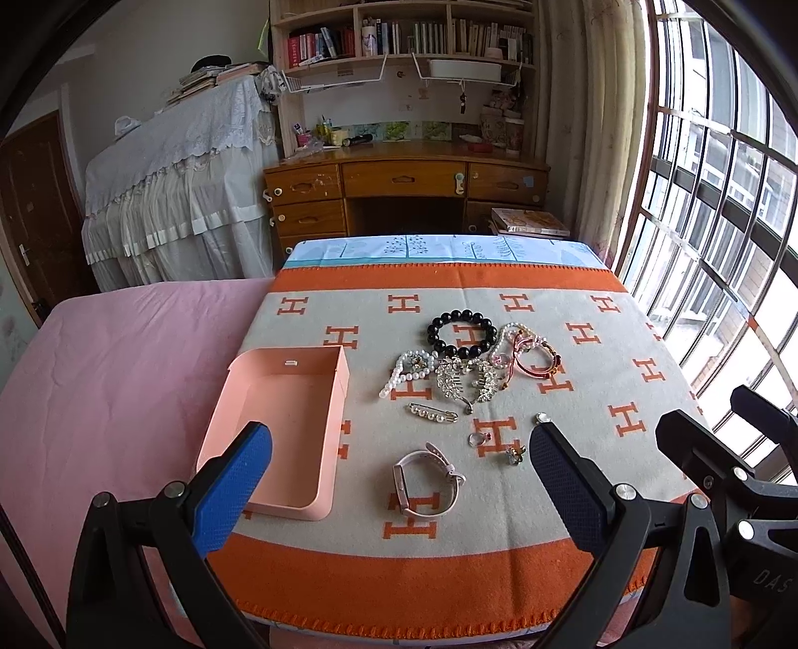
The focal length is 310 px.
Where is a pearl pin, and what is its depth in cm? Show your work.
Location: (433, 413)
Edge pixels: (406, 408), (457, 420)
Apparent size = sqrt((457 - 406)^2 + (420 - 408)^2) = 52 px
True size: about 5.4 cm
Distance = focal length * true size / apparent size = 310 * 5.4 / 52 = 32.2 cm
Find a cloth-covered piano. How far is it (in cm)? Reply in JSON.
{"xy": [180, 185], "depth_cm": 102.1}
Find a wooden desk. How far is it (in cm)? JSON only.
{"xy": [404, 195], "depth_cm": 113.1}
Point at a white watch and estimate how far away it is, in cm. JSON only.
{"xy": [427, 485], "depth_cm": 25.9}
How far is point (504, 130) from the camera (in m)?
1.118
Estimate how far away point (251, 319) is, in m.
0.645
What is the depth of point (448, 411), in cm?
31.6
